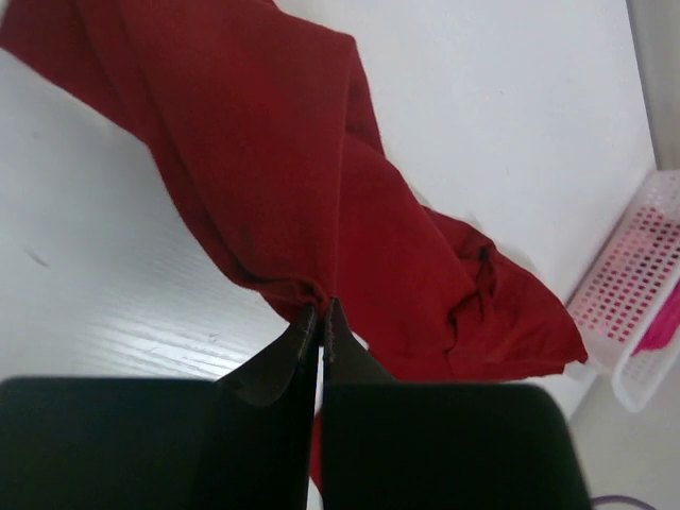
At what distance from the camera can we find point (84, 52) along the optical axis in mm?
176

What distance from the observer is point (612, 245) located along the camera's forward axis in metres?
0.588

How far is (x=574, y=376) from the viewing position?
2.419ft

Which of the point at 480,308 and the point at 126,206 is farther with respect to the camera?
the point at 480,308

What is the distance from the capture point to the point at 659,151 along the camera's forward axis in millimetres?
597

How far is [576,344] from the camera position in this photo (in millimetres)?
465

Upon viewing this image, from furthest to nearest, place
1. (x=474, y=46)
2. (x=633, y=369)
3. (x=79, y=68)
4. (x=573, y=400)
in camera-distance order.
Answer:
(x=573, y=400), (x=633, y=369), (x=474, y=46), (x=79, y=68)

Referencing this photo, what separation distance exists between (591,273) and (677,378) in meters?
0.372

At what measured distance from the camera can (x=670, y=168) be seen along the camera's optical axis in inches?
24.50

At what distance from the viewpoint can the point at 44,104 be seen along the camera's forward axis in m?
0.180

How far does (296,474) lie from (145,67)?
17.7 cm

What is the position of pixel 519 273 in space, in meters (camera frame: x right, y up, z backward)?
(0.180, -0.015, -0.417)

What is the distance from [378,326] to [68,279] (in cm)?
21.9

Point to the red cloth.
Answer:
(319,202)

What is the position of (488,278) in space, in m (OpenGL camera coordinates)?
(0.140, -0.019, -0.393)

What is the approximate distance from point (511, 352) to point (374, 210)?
0.825 feet

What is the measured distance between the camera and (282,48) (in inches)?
7.65

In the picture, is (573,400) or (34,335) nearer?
(34,335)
